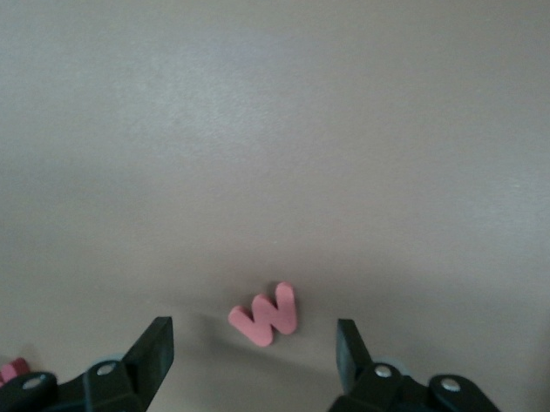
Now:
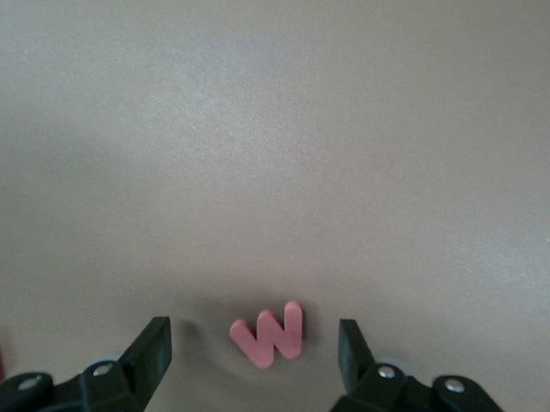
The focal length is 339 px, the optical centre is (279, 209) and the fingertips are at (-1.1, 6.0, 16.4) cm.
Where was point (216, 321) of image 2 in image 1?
[215, 309]
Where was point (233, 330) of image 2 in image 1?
[231, 316]
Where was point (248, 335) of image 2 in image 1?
[246, 319]
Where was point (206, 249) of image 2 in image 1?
[195, 247]
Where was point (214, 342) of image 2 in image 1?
[216, 328]
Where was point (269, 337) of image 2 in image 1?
[265, 318]
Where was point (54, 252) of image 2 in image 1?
[58, 272]
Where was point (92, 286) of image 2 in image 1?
[98, 296]
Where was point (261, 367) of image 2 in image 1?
[261, 345]
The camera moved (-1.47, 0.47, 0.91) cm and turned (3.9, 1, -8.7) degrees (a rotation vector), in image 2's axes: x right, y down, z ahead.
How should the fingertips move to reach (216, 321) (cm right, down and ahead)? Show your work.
Match in image 1: (215, 309)
Lens distortion: small
With the camera's turn undone = (215, 309) rotated by (-3.9, -1, 8.7) degrees = (191, 323)
Shift in x = 191 - 216 = -25 px
Pixels from centre = 191 - 279 = -88 px
Depth = (focal length * move right - pixels from centre * move ahead) / shift = (339 * (-1.47) - (-88) * 0.91) / (-25) = (-498.33 - (-80.08)) / (-25) = -418.25 / (-25) = 16.7 cm
Right of the camera = (x - centre x) * depth / focal length = (216 - 279) * 16.7 / 339 = -3.1 cm
Down from the camera = (y - centre y) * depth / focal length = (321 - 209) * 16.7 / 339 = 5.5 cm
Offset = (right, down, depth) - fingertips = (-3.1, 5.5, 16.7) - (-1.1, 6.0, 16.4) = (-2.0, -0.5, 0.3) cm
Between the fingers? maybe
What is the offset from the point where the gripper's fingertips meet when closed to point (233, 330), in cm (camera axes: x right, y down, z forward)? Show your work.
Match in image 1: (231, 316)
Lens distortion: small
With the camera's turn undone = (231, 316) rotated by (-3.9, -1, 8.7) degrees = (206, 333)
Shift in x = 206 - 233 = -27 px
Pixels from centre = 206 - 279 = -73 px
Depth = (focal length * move right - pixels from centre * move ahead) / shift = (339 * (-1.47) - (-73) * 0.91) / (-27) = (-498.33 - (-66.43)) / (-27) = -431.9 / (-27) = 16.0 cm
Right of the camera = (x - centre x) * depth / focal length = (233 - 279) * 16.0 / 339 = -2.2 cm
Down from the camera = (y - centre y) * depth / focal length = (330 - 209) * 16.0 / 339 = 5.7 cm
Offset = (right, down, depth) - fingertips = (-2.2, 5.7, 16.0) - (-1.1, 6.0, 16.4) = (-1.1, -0.3, -0.4) cm
Between the fingers? yes
